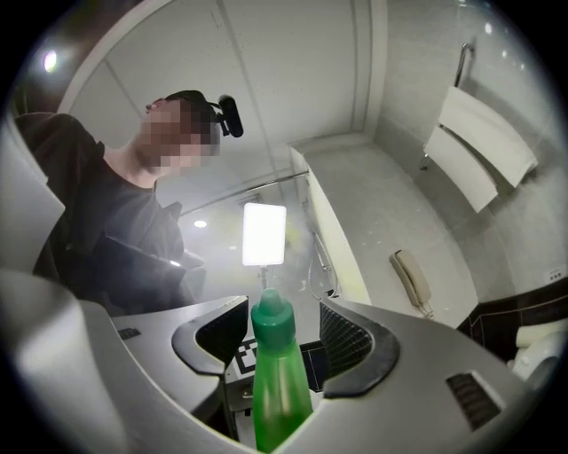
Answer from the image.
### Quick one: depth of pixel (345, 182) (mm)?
approximately 668 mm

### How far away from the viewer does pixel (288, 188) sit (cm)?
approximately 118.1 cm

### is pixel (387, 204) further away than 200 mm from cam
yes

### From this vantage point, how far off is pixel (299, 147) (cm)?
approximately 85.3 cm

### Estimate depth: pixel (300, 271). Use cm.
approximately 98.0 cm

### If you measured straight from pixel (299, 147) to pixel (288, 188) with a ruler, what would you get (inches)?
approximately 15.5 in

